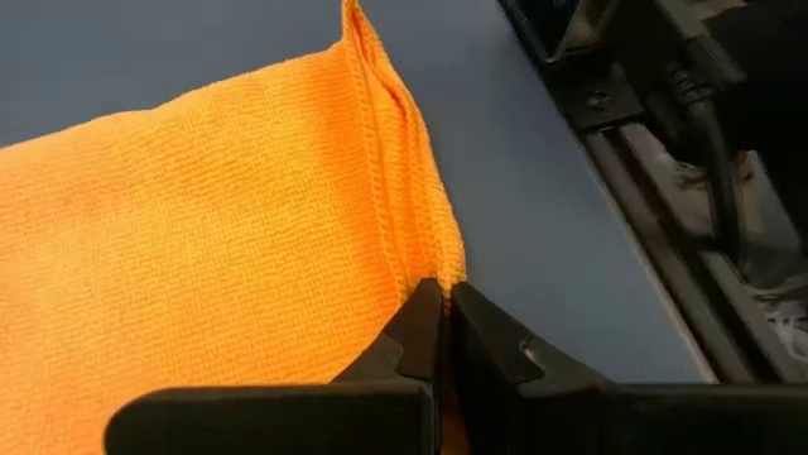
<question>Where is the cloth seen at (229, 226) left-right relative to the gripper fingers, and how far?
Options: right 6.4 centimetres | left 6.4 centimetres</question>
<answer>left 6.4 centimetres</answer>
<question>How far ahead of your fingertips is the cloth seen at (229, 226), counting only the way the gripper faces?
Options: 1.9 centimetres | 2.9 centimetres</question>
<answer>1.9 centimetres</answer>
